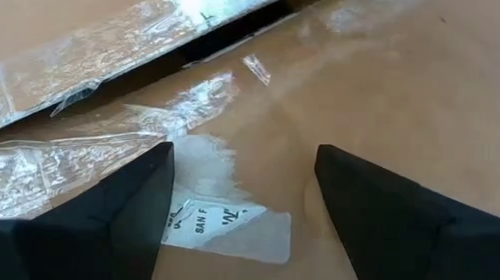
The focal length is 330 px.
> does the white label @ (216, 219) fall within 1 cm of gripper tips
No
